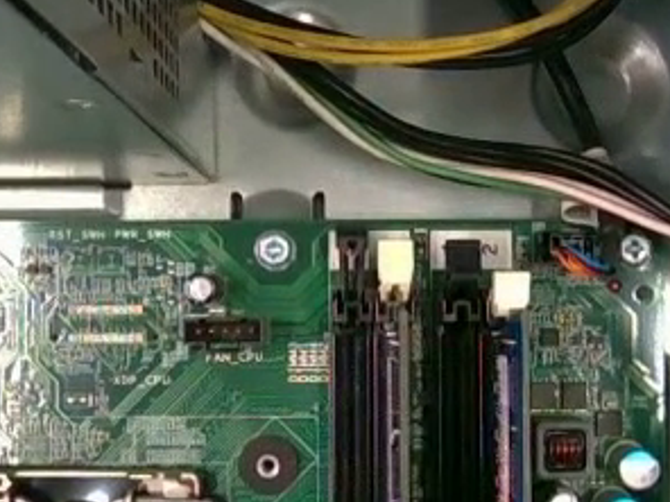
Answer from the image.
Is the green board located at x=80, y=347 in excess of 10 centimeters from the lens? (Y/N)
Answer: Y
